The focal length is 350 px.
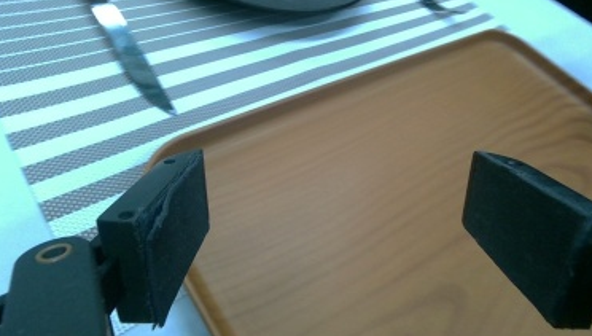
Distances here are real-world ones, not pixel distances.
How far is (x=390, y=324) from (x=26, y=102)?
0.718 feet

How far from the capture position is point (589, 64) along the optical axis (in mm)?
372

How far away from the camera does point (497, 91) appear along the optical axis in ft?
0.96

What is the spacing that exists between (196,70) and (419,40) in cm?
21.0

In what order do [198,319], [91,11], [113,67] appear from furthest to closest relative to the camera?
[91,11], [113,67], [198,319]

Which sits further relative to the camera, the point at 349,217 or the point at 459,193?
the point at 459,193

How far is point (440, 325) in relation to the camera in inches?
6.41

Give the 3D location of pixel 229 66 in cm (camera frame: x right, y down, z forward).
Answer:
(-4.6, -7.1, 24.0)

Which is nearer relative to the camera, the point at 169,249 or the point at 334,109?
the point at 169,249

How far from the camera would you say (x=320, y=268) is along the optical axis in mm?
166

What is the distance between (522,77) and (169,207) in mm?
354

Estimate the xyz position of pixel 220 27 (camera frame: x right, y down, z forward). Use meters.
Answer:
(-0.057, -0.106, 0.262)

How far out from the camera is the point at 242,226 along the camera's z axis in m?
0.17

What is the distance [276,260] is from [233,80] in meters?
0.13

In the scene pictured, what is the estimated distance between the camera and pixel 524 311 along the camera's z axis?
0.18 meters

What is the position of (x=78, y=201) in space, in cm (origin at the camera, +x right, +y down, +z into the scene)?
(-10.1, 1.6, 16.2)

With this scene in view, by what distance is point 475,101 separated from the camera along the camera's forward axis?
0.909ft

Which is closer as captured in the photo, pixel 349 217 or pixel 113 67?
pixel 349 217

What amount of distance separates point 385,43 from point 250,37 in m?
0.12

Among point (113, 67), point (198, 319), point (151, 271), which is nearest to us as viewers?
point (151, 271)

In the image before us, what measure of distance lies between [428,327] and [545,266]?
0.337 feet

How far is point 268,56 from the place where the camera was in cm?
25.5

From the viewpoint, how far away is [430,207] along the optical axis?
0.20 m
